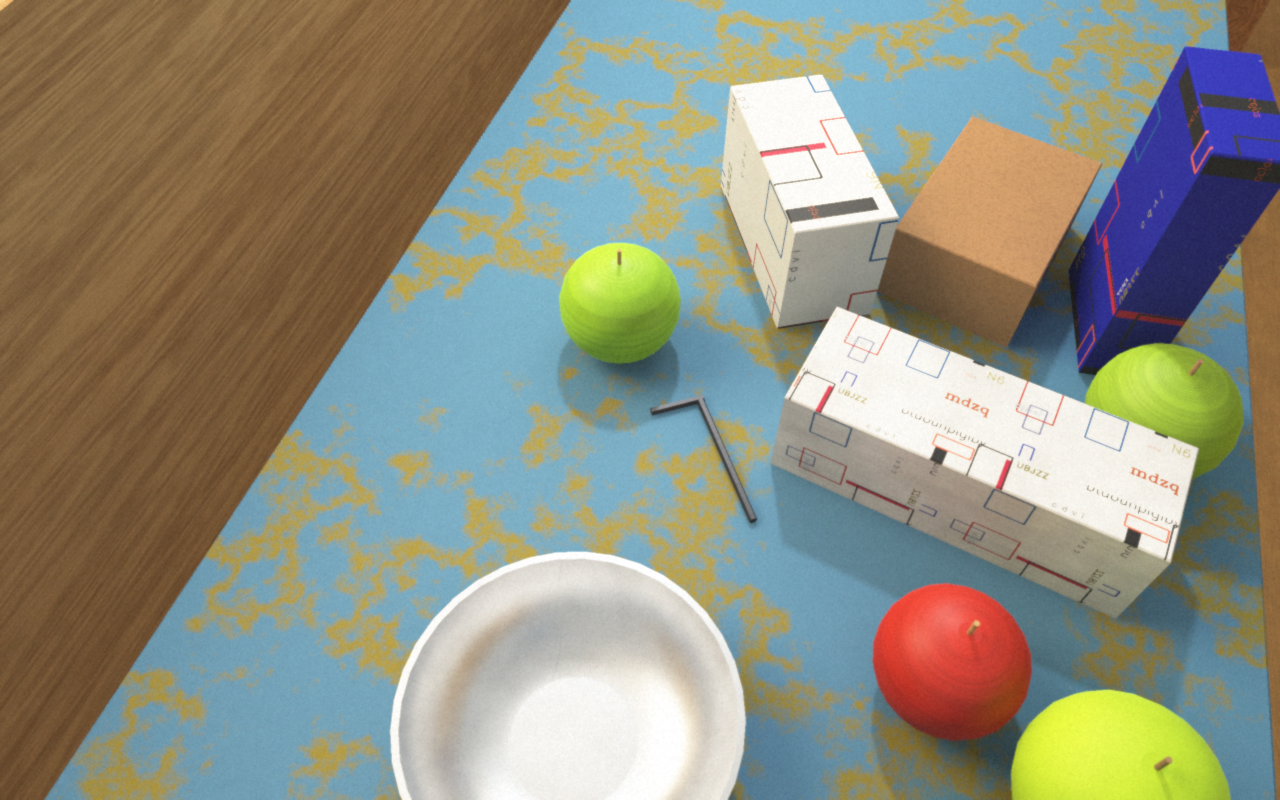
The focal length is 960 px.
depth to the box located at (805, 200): 543 millimetres
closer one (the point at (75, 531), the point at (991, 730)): the point at (991, 730)
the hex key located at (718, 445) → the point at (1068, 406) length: 181 millimetres
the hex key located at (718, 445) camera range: 538 millimetres
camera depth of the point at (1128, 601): 467 millimetres
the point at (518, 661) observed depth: 460 millimetres
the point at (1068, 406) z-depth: 483 millimetres
